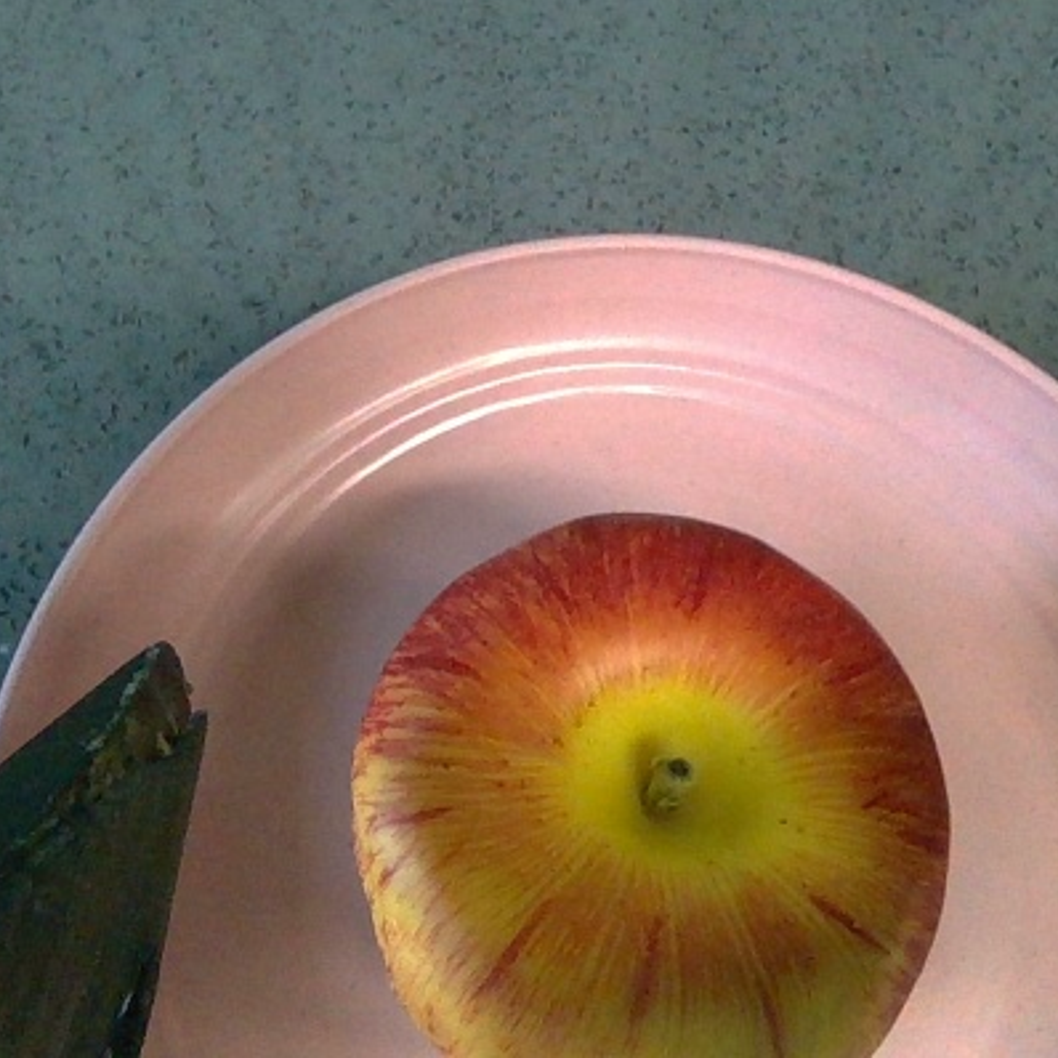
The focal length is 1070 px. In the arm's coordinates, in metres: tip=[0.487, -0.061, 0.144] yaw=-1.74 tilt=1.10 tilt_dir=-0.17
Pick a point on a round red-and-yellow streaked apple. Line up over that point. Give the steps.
Round red-and-yellow streaked apple: pixel (647, 785)
Where the gripper would land: (600, 711)
Offset right in the image ≈ 0.004 m
Offset up in the image ≈ -0.007 m
Image right, in the arm's axes = (cos(yaw), sin(yaw)) = (cos(-1.74), sin(-1.74)) = (-0.168, -0.986)
Image up, in the arm's axes = (-sin(yaw), cos(yaw)) = (0.986, -0.168)
Move = offset right × image right + offset up × image up = 0.004 × (-0.168, -0.986) + (-0.007) × (0.986, -0.168) = (-0.008, -0.003) m
New position = tip + move = (0.487, -0.061) + (-0.008, -0.003) = (0.479, -0.064) m
Length of the move = √((-0.008)² + (-0.003)²) = 0.009 m
Lined up before the move (within 0.02 m)? 0.009 < 0.02, so yes
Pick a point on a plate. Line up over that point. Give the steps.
Plate: pixel (495, 394)
Where the gripper would land: (600, 711)
Offset right in the image ≈ -0.013 m
Offset up in the image ≈ 0.076 m
Image right, in the arm's axes = (cos(yaw), sin(yaw)) = (cos(-1.74), sin(-1.74)) = (-0.168, -0.986)
Image up, in the arm's axes = (-sin(yaw), cos(yaw)) = (0.986, -0.168)
Move = offset right × image right + offset up × image up = -0.013 × (-0.168, -0.986) + 0.076 × (0.986, -0.168) = (0.077, 0.000) m
New position = tip + move = (0.487, -0.061) + (0.077, 0.000) = (0.564, -0.061) m
Length of the move = √(0.077² + 0.000²) = 0.077 m
Lined up before the move (within 0.02 m)? 0.077 ≥ 0.02, so no
